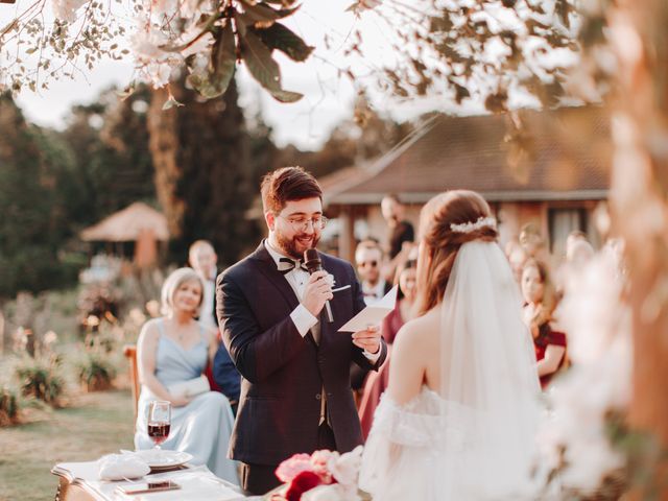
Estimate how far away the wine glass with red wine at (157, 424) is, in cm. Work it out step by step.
Endpoints: (159, 400), (158, 447)
Real size ≈ 23.4 cm
Apparent size = √((159 − 158)² + (447 − 400)²) = 47 px
Focal length ≈ 760 px
Distance = focal length × real size / apparent size = 760 × 23.4 / 47 = 378.4 cm
